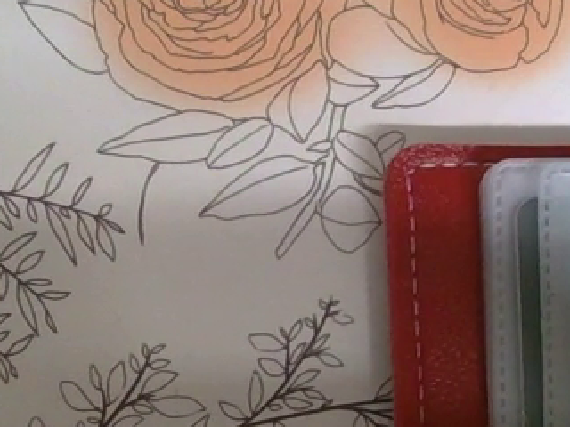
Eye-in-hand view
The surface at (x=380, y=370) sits 10.0 cm from the camera.
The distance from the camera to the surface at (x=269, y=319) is 10.1 cm.
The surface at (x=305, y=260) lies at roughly 10.2 cm from the camera.
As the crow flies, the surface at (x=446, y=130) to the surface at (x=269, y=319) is 3.9 cm.
